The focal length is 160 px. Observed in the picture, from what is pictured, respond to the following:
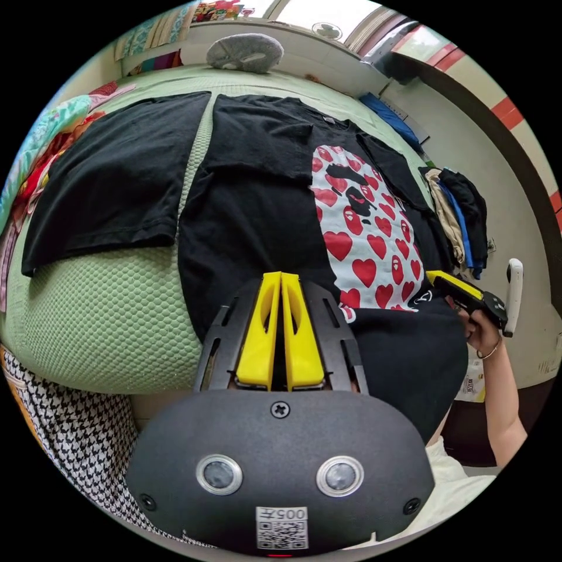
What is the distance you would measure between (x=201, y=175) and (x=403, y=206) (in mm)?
421

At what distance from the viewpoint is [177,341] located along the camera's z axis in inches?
5.60

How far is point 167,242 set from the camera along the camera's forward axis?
0.465ft

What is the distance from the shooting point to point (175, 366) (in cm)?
14.2

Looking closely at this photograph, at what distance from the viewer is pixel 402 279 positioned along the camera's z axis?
24.3 cm

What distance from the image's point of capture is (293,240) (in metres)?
0.191

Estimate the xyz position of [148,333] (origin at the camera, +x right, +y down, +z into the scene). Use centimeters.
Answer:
(-14.0, 5.0, 13.0)

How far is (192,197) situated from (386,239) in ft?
0.961

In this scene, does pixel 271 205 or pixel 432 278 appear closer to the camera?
pixel 271 205

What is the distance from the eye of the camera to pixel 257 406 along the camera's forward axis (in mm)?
47

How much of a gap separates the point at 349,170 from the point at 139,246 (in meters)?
0.371

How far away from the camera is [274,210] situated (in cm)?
19.0

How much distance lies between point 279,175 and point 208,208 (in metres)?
0.108

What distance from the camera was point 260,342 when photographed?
0.076 m

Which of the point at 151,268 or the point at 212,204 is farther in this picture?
the point at 212,204

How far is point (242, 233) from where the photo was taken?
0.571 feet

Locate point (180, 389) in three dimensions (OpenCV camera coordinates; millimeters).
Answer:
(-130, 130, 155)

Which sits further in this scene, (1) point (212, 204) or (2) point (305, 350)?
(1) point (212, 204)

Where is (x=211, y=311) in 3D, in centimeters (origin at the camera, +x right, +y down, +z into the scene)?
(-7.3, 2.6, 15.1)

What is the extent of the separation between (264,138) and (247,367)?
0.310 meters

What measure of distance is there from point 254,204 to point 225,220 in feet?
0.141

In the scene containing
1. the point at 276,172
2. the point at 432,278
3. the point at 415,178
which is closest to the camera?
the point at 276,172

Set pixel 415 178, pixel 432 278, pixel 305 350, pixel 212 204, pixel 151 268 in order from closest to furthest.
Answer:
pixel 305 350, pixel 151 268, pixel 212 204, pixel 432 278, pixel 415 178
